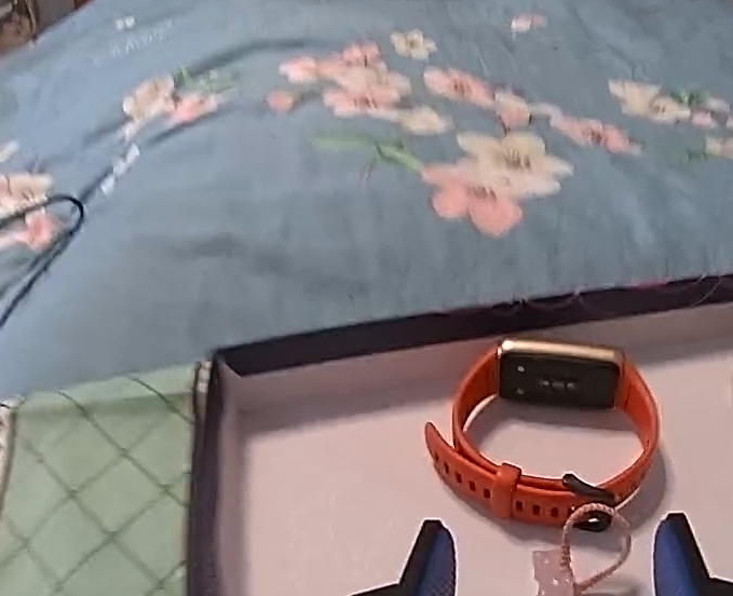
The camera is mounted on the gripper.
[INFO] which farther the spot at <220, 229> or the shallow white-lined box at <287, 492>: The spot at <220, 229>
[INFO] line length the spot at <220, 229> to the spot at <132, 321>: 88 mm
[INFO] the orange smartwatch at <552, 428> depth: 214 mm
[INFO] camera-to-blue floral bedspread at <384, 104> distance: 590 mm
